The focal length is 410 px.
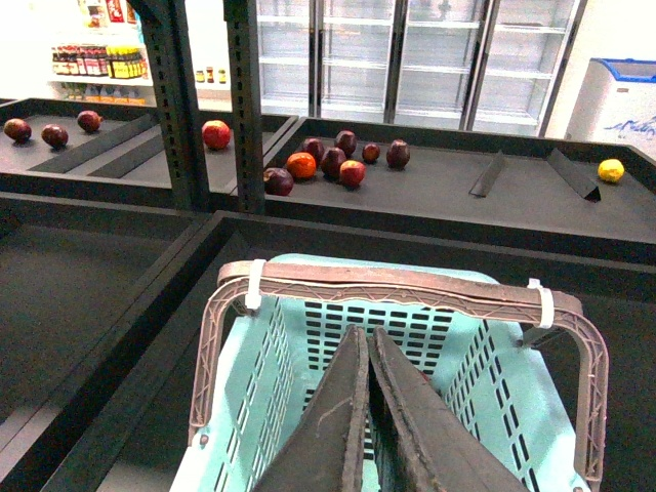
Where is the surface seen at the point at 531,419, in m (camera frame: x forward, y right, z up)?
(0.353, 0.177, -0.147)

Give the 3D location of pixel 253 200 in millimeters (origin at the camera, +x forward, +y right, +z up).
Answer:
(891, -161, 110)

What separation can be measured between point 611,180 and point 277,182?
1.089 metres

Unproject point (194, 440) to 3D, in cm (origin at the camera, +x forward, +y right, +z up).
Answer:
(29.9, -9.8, -13.9)

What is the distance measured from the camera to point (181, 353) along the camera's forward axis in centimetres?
63.3

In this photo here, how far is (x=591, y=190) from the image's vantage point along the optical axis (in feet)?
3.933

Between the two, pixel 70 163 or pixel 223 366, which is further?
pixel 70 163

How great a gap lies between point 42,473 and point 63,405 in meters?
0.071

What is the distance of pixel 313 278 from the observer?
0.993ft

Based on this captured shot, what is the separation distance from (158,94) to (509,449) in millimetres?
817

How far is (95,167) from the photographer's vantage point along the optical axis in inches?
53.97

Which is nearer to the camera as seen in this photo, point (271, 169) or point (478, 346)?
point (478, 346)

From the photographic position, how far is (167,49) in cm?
74.1

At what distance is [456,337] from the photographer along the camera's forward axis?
1.751ft

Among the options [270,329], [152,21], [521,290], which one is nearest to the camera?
[521,290]

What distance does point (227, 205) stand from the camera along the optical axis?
998 mm

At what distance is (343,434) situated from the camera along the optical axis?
0.215ft

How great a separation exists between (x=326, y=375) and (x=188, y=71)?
864 mm

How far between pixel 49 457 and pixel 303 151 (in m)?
1.134

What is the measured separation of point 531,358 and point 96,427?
52.1 cm

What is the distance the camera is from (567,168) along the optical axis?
4.426ft

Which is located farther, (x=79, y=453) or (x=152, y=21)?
(x=152, y=21)

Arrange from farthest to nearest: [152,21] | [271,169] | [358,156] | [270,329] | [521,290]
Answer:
[358,156]
[271,169]
[152,21]
[270,329]
[521,290]
